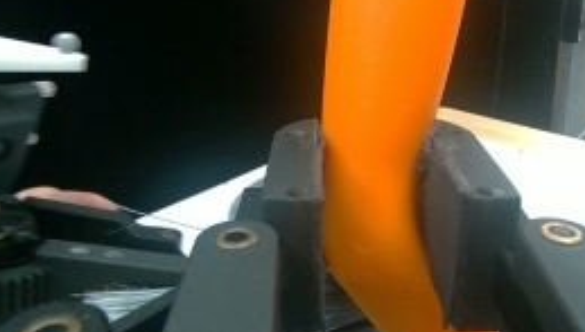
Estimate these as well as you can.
Quick one: how much further out is point (7, 202) than the handle seen at (387, 123)? -> Approximately 7 centimetres
Which is nearer in depth, point (468, 71) or point (538, 258)? -> Point (538, 258)
Say whether point (53, 215) sits closer to the lens than point (536, 109) does. -> Yes
If you measured straight from point (538, 258) to point (468, 71) with a ruler, what would you get? -> Approximately 148 centimetres
Please report the distance between the lens and point (565, 16). -> Approximately 151 centimetres
What's the distance between the handle seen at (387, 123) and point (549, 73)? -> Approximately 169 centimetres
how far is point (7, 202) from point (565, 16) in real life -> Approximately 174 centimetres
